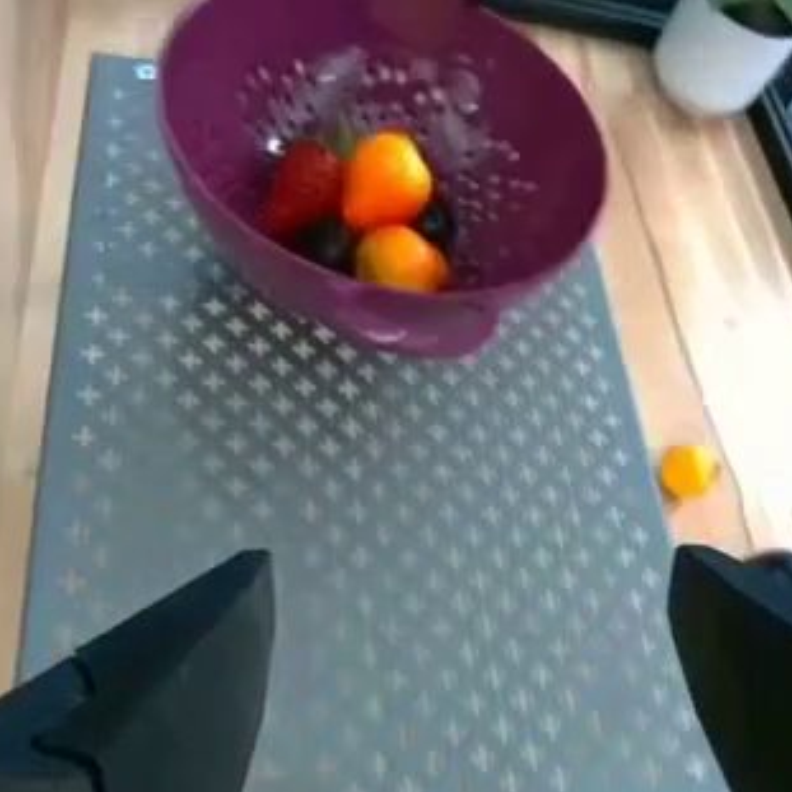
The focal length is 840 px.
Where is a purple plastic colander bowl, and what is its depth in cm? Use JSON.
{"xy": [413, 64], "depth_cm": 32.3}
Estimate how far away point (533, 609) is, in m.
0.279
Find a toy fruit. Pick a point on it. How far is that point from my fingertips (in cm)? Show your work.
Where the fingertips would meet: at (493, 592), depth ~ 10.9 cm
Toy fruit: at (385, 174), depth ~ 28.6 cm
Ahead = object depth - fingertip depth = 28.6 - 10.9 = 17.7 cm
Right of the fingertips ~ -2.0 cm
Down from the fingertips ~ -11.3 cm
Distance = sqrt(ahead**2 + right**2 + down**2) = sqrt(17.7**2 + (-2.0)**2 + (-11.3)**2) = 21.1 cm
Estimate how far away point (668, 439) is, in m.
0.509
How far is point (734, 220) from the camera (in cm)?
62.9
